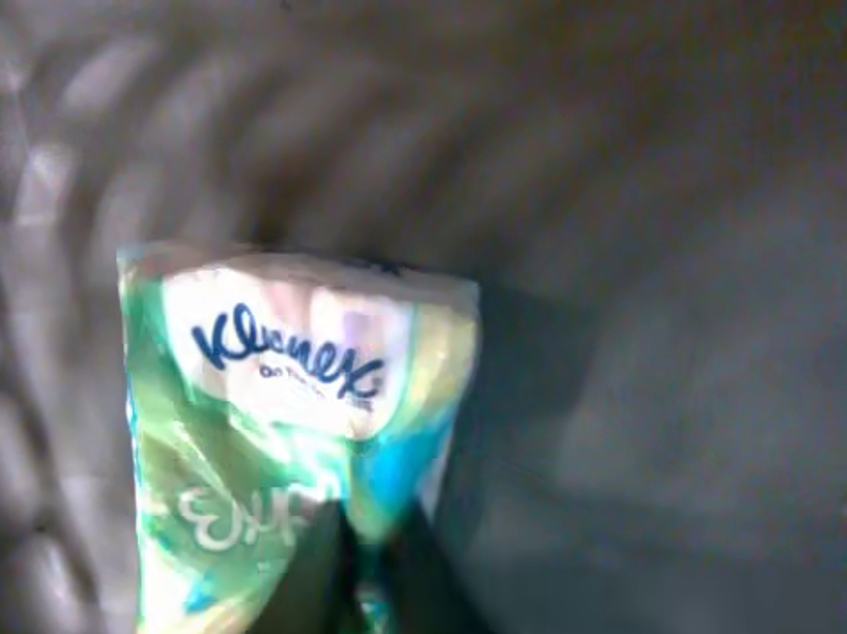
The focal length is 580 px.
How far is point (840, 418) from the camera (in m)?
0.10
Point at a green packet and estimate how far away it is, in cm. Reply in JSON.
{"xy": [299, 355], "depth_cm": 8.6}
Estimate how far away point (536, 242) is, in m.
0.10
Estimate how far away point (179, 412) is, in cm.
9.4
